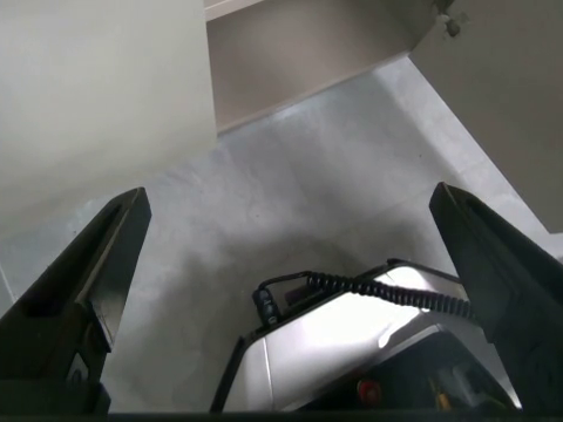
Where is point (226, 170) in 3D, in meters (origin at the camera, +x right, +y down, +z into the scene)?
(-0.106, -0.078, 0.732)

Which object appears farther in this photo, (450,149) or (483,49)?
(450,149)

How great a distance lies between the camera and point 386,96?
79.9 centimetres

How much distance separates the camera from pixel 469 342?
0.501 metres

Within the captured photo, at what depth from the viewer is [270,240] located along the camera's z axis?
727mm

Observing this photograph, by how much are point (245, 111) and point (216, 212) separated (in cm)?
20.2

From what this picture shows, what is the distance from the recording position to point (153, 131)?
455 mm

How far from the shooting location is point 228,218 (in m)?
0.721

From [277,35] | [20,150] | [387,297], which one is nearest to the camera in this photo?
[20,150]

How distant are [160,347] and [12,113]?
51.0 cm

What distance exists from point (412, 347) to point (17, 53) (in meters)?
0.506

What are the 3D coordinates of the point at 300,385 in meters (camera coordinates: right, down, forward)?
(0.023, 0.215, 0.465)

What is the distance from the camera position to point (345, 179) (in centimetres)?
76.3

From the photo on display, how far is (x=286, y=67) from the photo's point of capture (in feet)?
2.112

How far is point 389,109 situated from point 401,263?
1.313 feet

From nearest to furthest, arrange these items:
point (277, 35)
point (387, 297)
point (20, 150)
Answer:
point (20, 150)
point (387, 297)
point (277, 35)

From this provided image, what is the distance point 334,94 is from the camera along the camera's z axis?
787 mm

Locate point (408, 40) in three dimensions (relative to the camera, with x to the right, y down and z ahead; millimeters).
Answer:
(223, -300, 678)

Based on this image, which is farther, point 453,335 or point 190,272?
point 190,272

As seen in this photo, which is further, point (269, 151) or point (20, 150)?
point (269, 151)

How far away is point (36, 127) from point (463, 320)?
0.528m

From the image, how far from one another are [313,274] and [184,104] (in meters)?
0.264

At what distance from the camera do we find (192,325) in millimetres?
689
